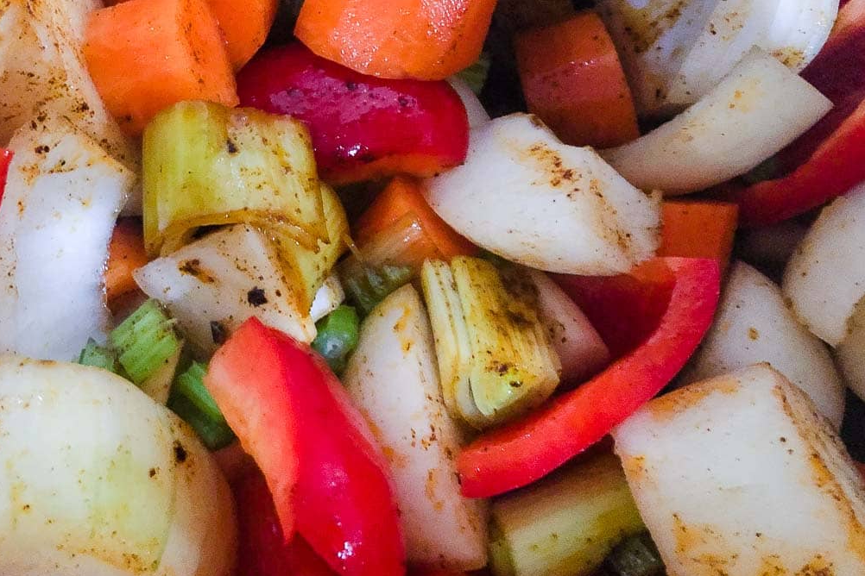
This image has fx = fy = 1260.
Q1. From this vantage point, how far off is the onion wedge seen at (725, 129) (inches)? Digits only.
A1. 7.4

Q2. From this vantage point, how far off is the point at (102, 450) (inches)? Digits only.
A2. 5.8

Q3. From this vantage point, how far off is the point at (652, 221) (inches)? Digits only.
A3. 7.2

Q4. From this vantage point, how far off is the point at (421, 146) (inches)? Digits only.
A4. 7.2

